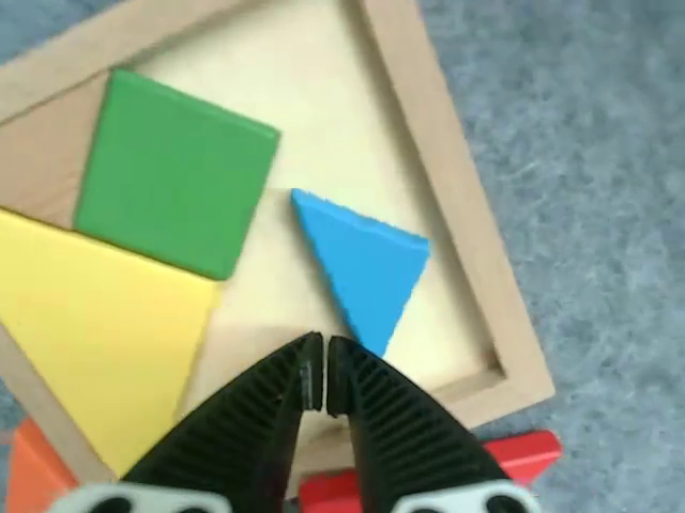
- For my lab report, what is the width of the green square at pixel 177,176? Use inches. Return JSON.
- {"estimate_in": 1.4}
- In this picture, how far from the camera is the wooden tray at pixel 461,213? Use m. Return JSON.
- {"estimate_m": 0.107}
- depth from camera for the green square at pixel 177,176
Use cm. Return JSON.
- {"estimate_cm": 10.1}
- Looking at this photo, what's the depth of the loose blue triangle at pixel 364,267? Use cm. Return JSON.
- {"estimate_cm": 10.8}
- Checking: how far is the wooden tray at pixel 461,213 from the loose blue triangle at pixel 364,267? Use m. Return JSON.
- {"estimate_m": 0.025}
